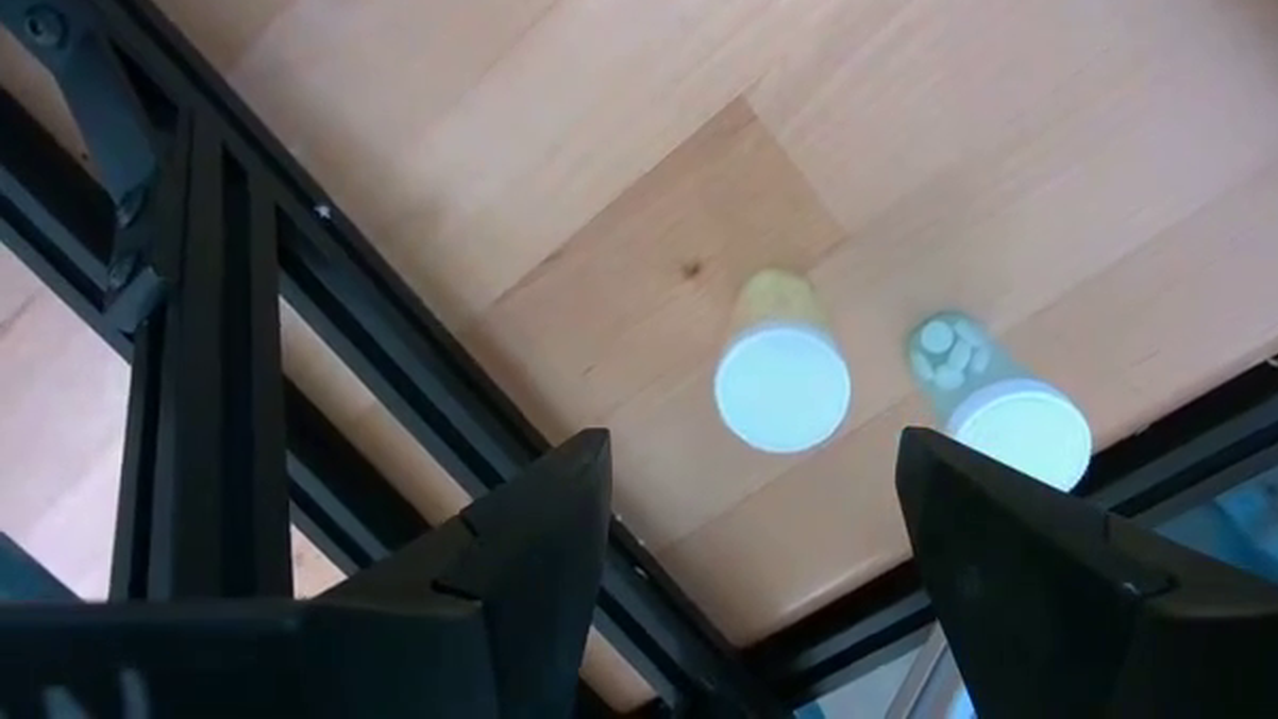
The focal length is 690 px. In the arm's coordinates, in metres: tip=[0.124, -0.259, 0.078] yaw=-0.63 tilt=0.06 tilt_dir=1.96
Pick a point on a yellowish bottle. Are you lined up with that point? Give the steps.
Yellowish bottle: pixel (781, 375)
Spot straight below the gripper: (746, 396)
Offset right in the picture ~ 0.007 m
Offset up in the picture ~ 0.004 m
Picture right, in the arm's axes = (cos(yaw), sin(yaw)) = (cos(-0.63), sin(-0.63)) = (0.808, -0.589)
Picture up, in the arm's axes = (-sin(yaw), cos(yaw)) = (0.589, 0.808)
Move = offset right * picture right + offset up * picture up = 0.007 * (0.808, -0.589) + 0.004 * (0.589, 0.808) = (0.008, -0.001) m
Goal = tip + move = (0.124, -0.259) + (0.008, -0.001) = (0.132, -0.260) m
Distance to move = sqrt(0.008**2 + (-0.001)**2) = 0.008 m
Lined up (within 0.02 m)? 0.008 < 0.02, so yes
